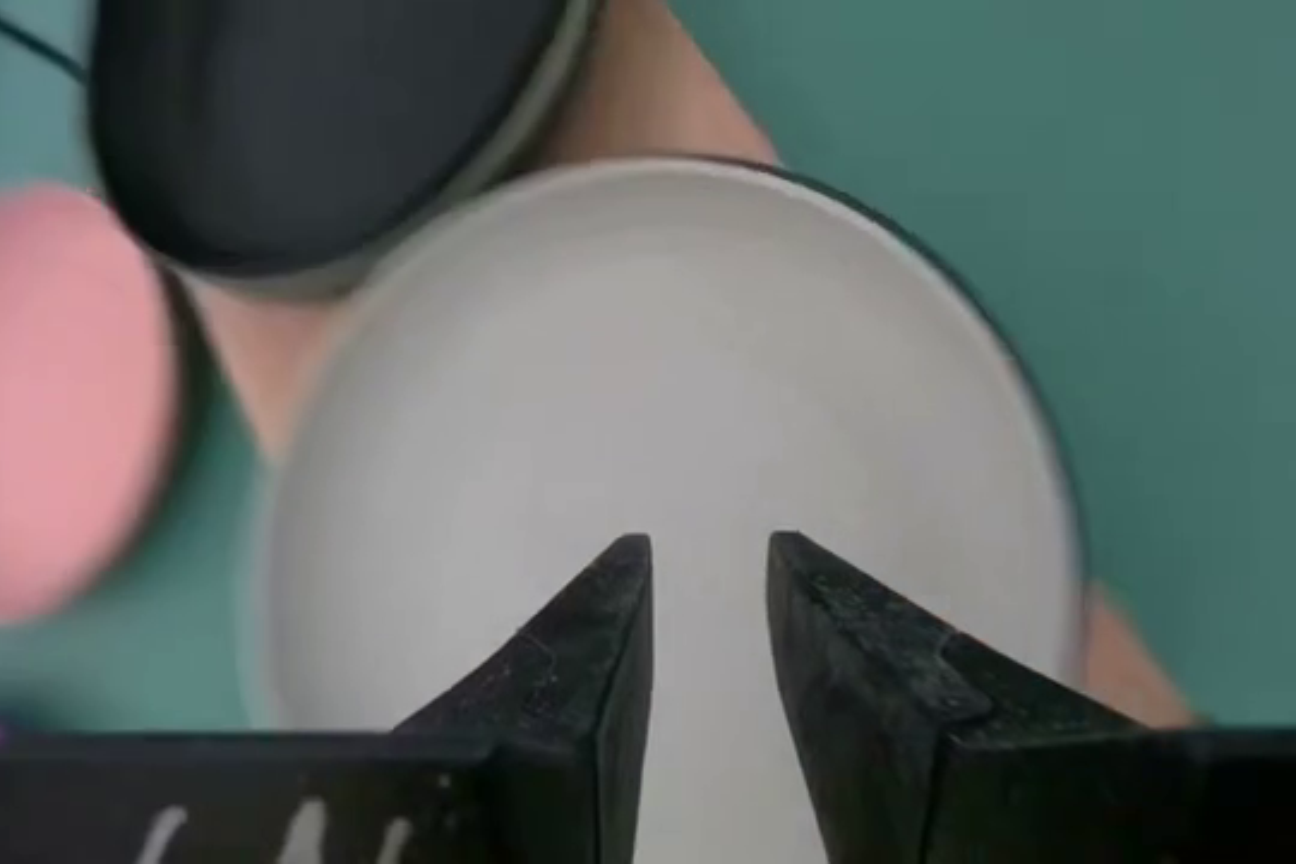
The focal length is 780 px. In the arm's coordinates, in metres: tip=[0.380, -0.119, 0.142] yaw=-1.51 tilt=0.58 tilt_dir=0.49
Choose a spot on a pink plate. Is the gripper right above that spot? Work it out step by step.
Pink plate: at (27, 394)
Spot straight below the gripper: (805, 575)
Error right in the image ≈ -0.353 m
Error up in the image ≈ 0.085 m
Image right, in the arm's axes = (cos(yaw), sin(yaw)) = (cos(-1.51), sin(-1.51)) = (0.061, -0.998)
Image up, in the arm's axes = (-sin(yaw), cos(yaw)) = (0.998, 0.061)
Move = error right · image right + error up · image up = -0.353 · (0.061, -0.998) + 0.085 · (0.998, 0.061) = (0.063, 0.357) m
Goal = tip + move = (0.380, -0.119) + (0.063, 0.357) = (0.443, 0.238) m
Distance to move = √(0.063² + 0.357²) = 0.363 m
Lined up (within 0.02 m)? 0.363 ≥ 0.02, so no
